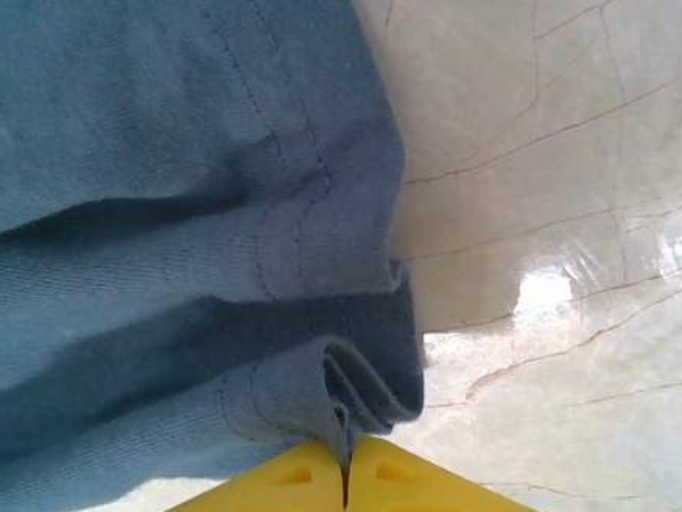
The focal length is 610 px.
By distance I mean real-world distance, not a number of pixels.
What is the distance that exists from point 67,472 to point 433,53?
0.110 meters

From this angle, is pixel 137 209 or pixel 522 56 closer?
pixel 522 56

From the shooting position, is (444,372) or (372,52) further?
(444,372)

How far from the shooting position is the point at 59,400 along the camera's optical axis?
126 millimetres

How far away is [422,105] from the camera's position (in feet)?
0.287

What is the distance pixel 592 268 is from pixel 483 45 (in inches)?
1.50

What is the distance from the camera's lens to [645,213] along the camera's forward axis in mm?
89

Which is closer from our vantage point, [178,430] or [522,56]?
[522,56]

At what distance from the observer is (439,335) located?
10.5 cm

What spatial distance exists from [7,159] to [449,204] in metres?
0.073

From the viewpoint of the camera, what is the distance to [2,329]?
11.7 cm

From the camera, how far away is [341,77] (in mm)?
87

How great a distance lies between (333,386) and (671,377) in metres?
0.056

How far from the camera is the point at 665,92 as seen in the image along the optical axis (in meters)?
0.081

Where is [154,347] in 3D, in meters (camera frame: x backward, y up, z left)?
(-0.116, -0.017, 0.035)

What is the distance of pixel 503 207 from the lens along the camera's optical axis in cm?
9.2

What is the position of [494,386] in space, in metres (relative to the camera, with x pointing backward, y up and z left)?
(-0.108, -0.023, -0.027)

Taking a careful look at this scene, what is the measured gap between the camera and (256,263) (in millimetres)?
97

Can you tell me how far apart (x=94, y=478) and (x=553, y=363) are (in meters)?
0.094

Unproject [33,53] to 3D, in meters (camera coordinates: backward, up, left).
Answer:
(-0.094, 0.032, 0.048)

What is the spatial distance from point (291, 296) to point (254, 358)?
16 mm
